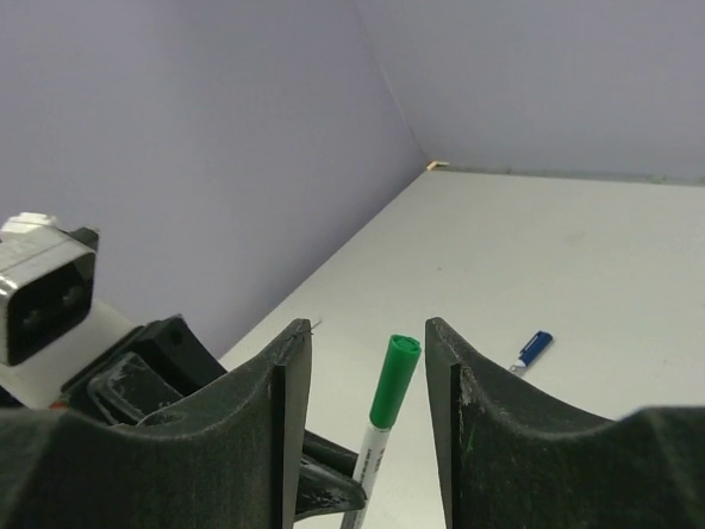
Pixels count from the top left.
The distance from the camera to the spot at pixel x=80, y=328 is 0.202 meters.
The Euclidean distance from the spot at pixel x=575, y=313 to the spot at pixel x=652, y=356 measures 0.087 meters.
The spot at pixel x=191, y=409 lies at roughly 0.079 meters from the camera.
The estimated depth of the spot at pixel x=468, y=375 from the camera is 0.094 meters.
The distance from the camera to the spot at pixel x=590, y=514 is 0.042 meters.
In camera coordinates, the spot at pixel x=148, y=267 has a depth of 0.690 meters.
